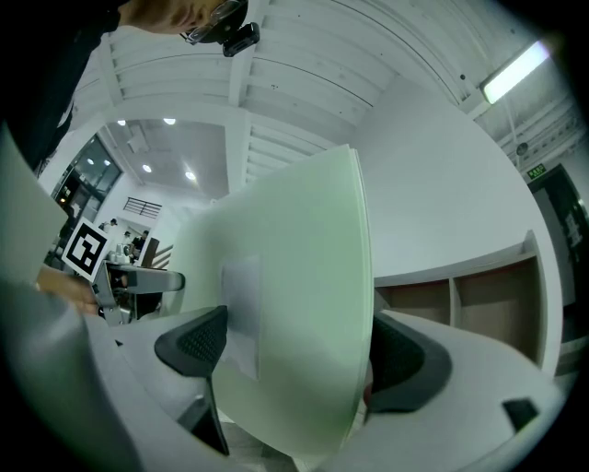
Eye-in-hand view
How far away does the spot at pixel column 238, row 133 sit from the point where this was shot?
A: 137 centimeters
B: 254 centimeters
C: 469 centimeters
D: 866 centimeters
A
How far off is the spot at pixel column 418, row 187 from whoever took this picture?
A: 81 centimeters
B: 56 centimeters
B
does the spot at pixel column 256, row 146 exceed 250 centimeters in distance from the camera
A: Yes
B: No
B
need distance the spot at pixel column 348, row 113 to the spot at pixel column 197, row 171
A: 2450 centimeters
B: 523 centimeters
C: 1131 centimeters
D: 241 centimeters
D
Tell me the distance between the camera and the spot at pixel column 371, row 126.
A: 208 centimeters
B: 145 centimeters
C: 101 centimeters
C
